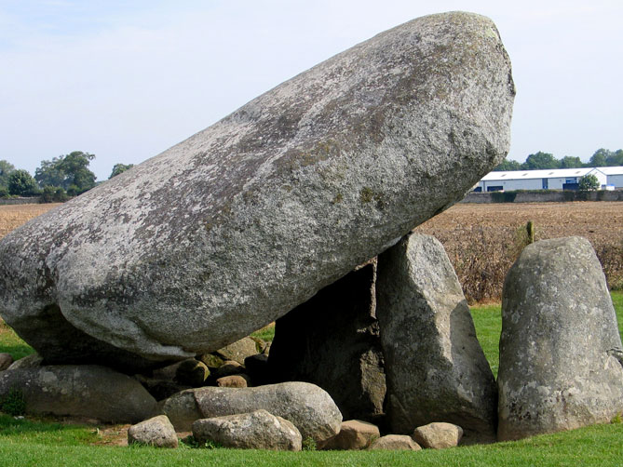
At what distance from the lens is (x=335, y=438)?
857 cm

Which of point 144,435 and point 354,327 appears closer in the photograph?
point 144,435

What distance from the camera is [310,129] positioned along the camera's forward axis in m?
9.00

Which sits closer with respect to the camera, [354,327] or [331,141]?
[331,141]

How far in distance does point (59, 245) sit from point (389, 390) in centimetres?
435

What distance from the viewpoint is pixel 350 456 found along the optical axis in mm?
7446

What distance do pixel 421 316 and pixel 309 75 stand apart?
3633 mm

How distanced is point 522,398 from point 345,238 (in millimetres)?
2590

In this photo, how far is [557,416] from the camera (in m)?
8.08

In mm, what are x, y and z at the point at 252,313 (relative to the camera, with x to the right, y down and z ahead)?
(-654, 888, 8612)

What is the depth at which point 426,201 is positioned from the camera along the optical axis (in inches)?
348

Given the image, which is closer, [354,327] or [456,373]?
[456,373]

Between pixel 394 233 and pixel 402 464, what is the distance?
2.89 meters

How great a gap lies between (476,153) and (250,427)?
3.91 meters

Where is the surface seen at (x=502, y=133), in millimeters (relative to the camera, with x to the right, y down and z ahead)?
(2248, -1179, 9020)

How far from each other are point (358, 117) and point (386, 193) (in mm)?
919

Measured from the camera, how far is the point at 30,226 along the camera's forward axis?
9955 mm

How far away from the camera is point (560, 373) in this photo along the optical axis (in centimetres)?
822

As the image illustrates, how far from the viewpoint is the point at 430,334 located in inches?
357

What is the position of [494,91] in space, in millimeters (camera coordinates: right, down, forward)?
(2111, -1642, 8859)

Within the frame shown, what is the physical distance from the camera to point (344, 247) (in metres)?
8.67
